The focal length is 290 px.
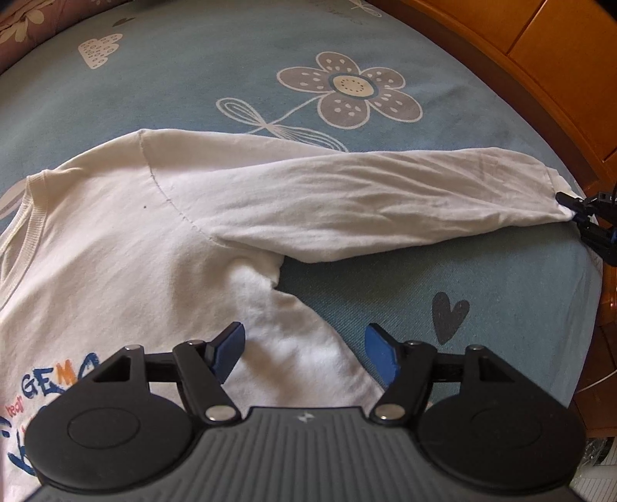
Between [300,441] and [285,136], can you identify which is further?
[285,136]

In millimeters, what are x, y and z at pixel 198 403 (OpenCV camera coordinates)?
(-28, 37, 65)

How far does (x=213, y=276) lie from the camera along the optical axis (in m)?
0.166

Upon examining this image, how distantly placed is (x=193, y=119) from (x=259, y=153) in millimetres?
78

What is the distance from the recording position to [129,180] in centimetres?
18.2

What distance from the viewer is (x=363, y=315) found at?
183 millimetres

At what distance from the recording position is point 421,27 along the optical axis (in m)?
0.392

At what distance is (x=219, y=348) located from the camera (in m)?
0.104

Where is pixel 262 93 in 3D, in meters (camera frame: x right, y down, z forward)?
(-0.043, -0.165, 0.246)

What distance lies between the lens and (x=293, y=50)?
28.6 centimetres

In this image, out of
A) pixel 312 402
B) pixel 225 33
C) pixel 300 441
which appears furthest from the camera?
pixel 225 33

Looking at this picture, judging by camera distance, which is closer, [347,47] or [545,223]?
[545,223]

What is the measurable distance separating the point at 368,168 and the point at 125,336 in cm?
19.3

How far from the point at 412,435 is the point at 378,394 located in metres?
0.118

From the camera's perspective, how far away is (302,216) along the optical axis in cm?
17.2

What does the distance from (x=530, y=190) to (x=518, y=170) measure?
28 millimetres

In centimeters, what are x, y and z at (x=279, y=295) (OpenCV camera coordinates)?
(-1.5, 1.9, 16.1)

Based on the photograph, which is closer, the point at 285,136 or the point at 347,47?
the point at 285,136

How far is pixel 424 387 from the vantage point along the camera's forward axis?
0.234 ft

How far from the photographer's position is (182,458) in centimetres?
4.5

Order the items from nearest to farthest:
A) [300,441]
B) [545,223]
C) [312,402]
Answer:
[300,441], [312,402], [545,223]

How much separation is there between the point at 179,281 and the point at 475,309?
0.218 meters

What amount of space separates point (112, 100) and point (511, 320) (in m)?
0.441
